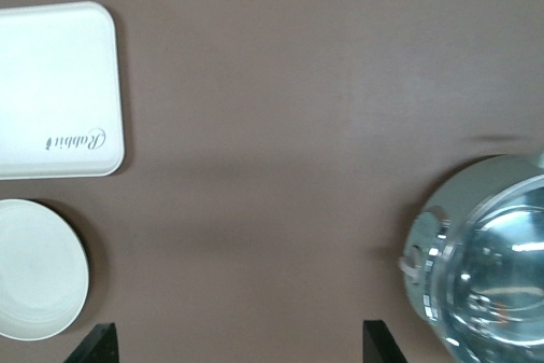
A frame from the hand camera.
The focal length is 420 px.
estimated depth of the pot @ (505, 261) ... 46 cm
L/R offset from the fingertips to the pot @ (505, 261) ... right 28 cm
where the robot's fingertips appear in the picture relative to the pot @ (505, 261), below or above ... below
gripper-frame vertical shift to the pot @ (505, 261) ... down 7 cm
